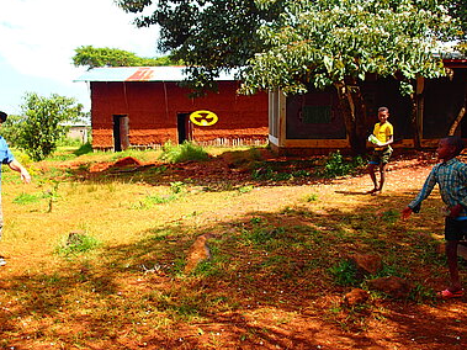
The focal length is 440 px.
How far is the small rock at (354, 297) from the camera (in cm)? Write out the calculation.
Opposite edges: (343, 297), (369, 297)
Physical size ≈ 23.6 cm
Apparent size = 369 - 343 = 26 px
Depth = focal length · physical size / apparent size = 440 · 23.6 / 26 = 399.4 cm
